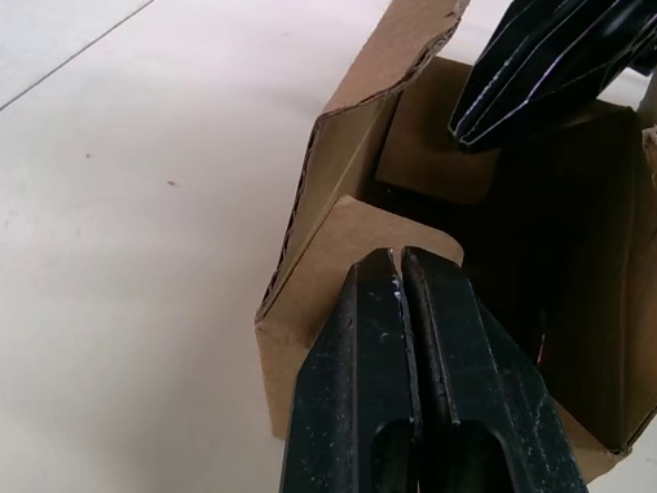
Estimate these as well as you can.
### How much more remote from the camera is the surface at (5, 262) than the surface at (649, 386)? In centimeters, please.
9.8

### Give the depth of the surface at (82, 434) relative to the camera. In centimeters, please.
14.0

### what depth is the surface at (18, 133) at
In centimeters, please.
20.7

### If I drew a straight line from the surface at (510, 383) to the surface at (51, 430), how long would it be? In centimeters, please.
12.8

